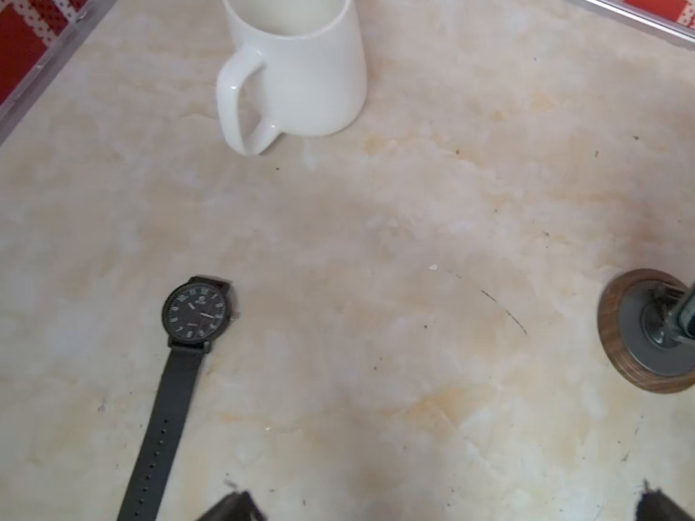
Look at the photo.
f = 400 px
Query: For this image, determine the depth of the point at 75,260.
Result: It's about 32.5 cm away.
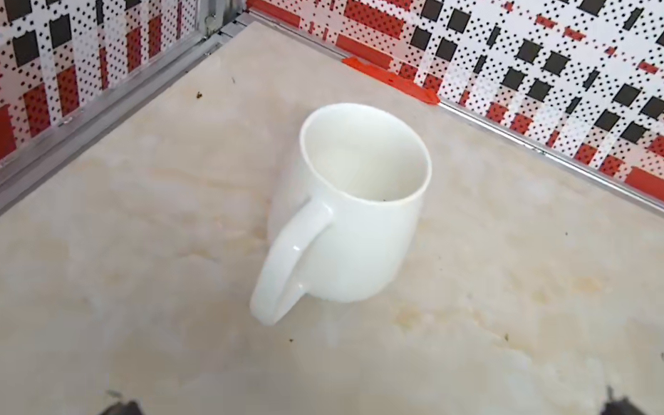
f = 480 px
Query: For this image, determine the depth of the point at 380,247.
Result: It's about 27.7 cm away.
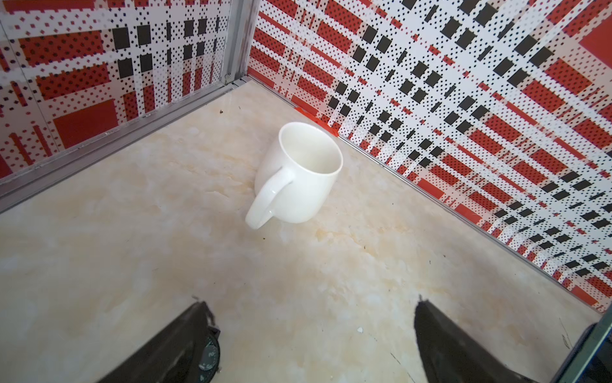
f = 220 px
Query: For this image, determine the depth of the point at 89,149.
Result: It's about 27.5 cm away.
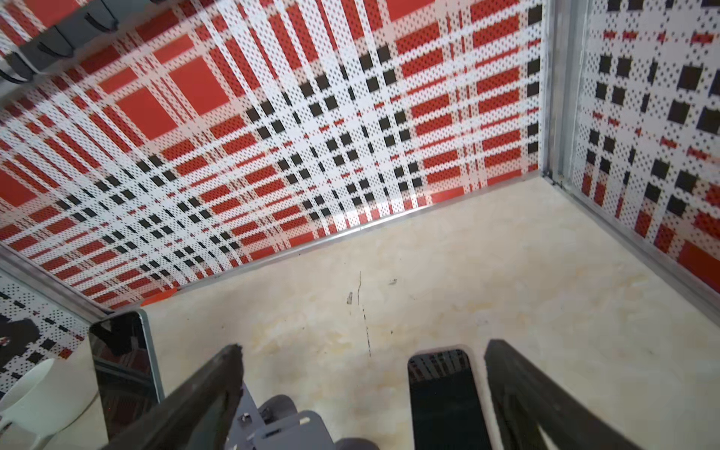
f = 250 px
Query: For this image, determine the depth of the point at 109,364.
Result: It's about 29.4 cm away.
